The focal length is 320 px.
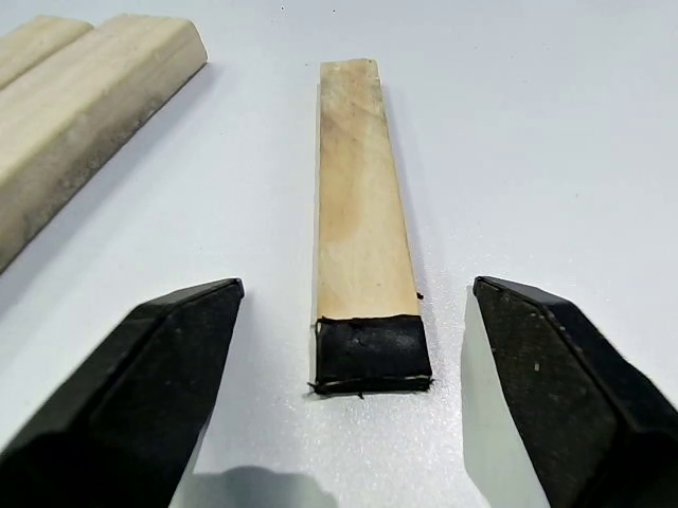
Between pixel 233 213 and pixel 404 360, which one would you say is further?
pixel 233 213

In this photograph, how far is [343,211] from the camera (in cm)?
10.5

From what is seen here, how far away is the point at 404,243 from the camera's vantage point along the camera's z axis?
0.322ft

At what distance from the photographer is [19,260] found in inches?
4.40

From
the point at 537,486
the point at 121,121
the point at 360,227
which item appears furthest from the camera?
the point at 121,121

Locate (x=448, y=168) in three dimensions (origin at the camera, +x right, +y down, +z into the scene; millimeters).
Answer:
(40, -41, 131)

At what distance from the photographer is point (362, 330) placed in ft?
0.28

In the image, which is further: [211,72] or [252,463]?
[211,72]

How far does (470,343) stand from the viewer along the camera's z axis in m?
0.09

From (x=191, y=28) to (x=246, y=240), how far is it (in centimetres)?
12.9

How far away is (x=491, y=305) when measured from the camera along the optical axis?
88 millimetres

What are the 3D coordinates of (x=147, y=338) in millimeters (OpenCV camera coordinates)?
(-38, 13, 61)

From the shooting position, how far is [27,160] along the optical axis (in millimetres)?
112

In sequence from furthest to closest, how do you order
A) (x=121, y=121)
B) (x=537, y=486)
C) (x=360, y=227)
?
(x=121, y=121)
(x=360, y=227)
(x=537, y=486)

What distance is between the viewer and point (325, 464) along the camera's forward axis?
8.0 cm

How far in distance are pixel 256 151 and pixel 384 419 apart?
0.12 metres

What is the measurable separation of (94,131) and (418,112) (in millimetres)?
139

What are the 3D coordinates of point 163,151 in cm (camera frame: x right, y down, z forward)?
(-8.1, -5.1, 14.0)

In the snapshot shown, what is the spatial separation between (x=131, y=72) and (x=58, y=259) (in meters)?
0.09

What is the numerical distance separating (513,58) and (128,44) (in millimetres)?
191

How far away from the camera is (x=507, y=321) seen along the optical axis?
79 mm

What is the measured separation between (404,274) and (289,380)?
44mm

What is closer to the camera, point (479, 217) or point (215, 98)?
point (479, 217)
